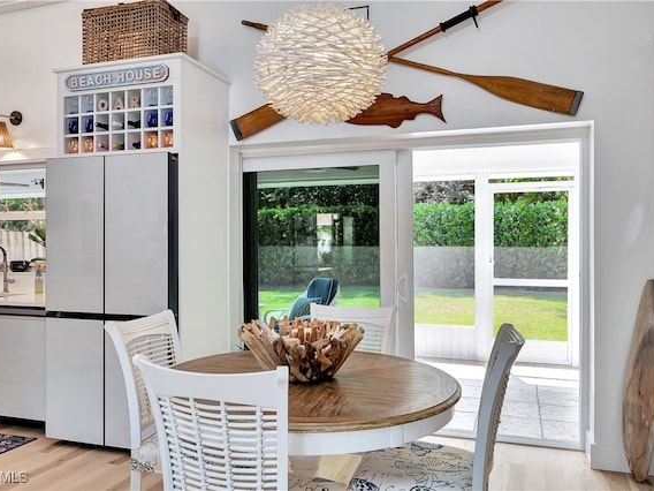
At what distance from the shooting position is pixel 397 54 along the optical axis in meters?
3.40

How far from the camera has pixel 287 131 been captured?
3.62m

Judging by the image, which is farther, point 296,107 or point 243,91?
point 243,91

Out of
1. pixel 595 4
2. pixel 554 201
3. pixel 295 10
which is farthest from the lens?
pixel 554 201

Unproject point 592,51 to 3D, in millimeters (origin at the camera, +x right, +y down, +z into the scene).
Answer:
(1498, -1096, 3078)

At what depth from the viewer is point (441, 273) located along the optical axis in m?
5.22

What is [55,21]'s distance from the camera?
4.16 m

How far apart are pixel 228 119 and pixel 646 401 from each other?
3050mm

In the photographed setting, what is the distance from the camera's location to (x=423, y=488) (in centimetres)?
182

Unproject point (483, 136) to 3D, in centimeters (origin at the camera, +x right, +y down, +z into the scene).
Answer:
(98, -68, 340)

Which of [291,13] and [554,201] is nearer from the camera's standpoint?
[291,13]

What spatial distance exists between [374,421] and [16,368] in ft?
10.00

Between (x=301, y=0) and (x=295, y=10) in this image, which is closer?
(x=295, y=10)

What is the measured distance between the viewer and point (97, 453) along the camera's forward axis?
333 centimetres

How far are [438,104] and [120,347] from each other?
7.49ft

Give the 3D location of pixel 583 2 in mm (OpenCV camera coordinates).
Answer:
(1458, -1380, 3103)

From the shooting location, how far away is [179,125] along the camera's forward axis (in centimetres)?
328

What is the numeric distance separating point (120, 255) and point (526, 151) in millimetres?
3691

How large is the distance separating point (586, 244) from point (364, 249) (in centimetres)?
136

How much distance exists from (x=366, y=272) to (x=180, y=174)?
1.38m

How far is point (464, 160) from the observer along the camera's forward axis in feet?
16.8

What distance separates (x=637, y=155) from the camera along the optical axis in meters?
3.01

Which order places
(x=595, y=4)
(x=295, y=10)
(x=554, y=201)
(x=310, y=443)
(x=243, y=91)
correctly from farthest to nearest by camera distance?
(x=554, y=201)
(x=243, y=91)
(x=595, y=4)
(x=295, y=10)
(x=310, y=443)
